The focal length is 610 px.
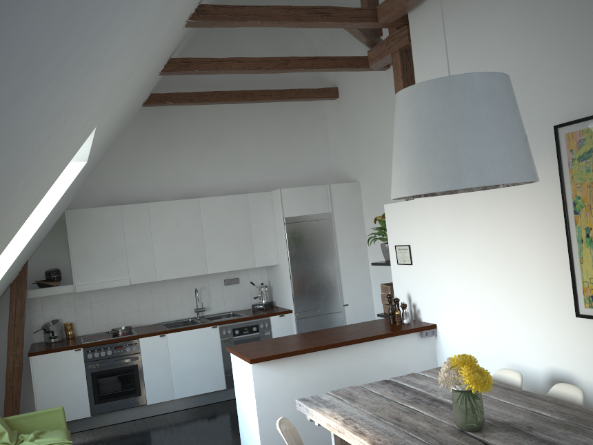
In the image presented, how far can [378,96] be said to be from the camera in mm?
7034

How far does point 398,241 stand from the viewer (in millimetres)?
5685

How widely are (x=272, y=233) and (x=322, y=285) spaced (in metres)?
0.88

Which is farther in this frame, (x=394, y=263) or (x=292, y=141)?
(x=292, y=141)

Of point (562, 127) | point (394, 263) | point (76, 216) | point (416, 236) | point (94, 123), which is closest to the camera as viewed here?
point (94, 123)

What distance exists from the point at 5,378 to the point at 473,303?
4714mm

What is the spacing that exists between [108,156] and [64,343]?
2.24 meters

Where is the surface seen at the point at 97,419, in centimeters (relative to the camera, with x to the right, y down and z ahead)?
(-212, 211, 644)

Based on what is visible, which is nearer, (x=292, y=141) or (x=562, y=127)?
(x=562, y=127)

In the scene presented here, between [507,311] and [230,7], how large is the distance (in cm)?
305

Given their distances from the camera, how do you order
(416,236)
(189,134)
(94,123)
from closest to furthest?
1. (94,123)
2. (416,236)
3. (189,134)

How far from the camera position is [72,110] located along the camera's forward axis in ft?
7.23

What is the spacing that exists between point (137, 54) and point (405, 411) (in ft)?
7.76

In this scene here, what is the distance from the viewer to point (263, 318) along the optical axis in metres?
7.11

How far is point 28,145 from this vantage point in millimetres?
1838

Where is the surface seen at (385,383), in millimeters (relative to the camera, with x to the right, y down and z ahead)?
(586, 1063, 4028)

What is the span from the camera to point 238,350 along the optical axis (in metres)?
5.07

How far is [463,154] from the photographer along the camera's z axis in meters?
2.68

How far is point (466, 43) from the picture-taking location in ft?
14.8

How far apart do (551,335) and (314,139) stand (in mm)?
4877

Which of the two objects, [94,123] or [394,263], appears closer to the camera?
[94,123]

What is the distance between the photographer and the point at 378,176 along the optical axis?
7201mm

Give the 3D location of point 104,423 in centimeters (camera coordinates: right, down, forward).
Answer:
(-206, 215, 647)
